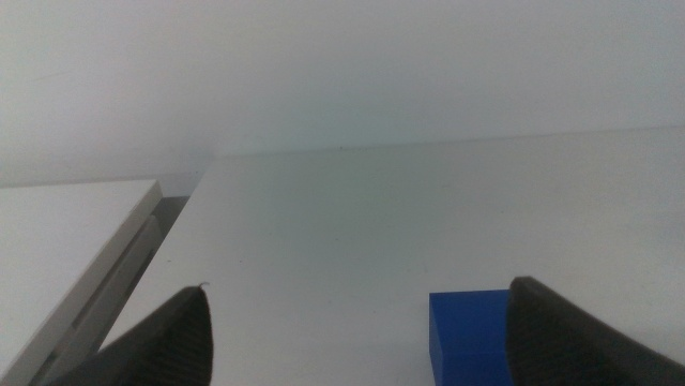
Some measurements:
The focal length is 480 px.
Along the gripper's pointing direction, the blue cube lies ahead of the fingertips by 0.13 m.
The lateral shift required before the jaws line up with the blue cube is 0.07 m to the right.
